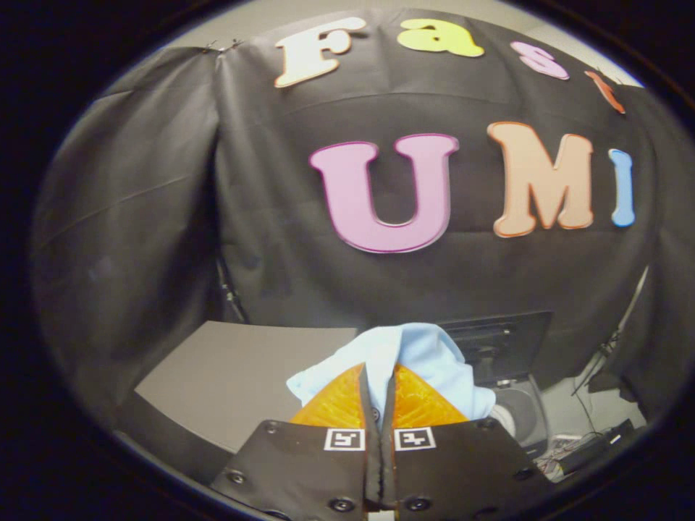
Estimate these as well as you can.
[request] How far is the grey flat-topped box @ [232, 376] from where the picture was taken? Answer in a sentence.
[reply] The grey flat-topped box @ [232, 376] lies at roughly 29.1 centimeters from the camera.
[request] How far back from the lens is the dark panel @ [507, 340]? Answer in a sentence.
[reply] In this image, the depth of the dark panel @ [507, 340] is roughly 32.2 centimeters.
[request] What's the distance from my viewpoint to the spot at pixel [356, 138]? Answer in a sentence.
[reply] From the lens, the spot at pixel [356, 138] is about 42.7 centimeters away.
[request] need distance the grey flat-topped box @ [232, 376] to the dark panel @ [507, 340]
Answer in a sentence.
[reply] A straight line from the grey flat-topped box @ [232, 376] to the dark panel @ [507, 340] would be 45.9 centimeters long.
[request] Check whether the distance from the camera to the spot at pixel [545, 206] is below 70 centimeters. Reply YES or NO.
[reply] YES
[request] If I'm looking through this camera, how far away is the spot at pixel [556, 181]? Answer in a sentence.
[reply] From where the picture was taken, the spot at pixel [556, 181] is about 34.3 centimeters away.
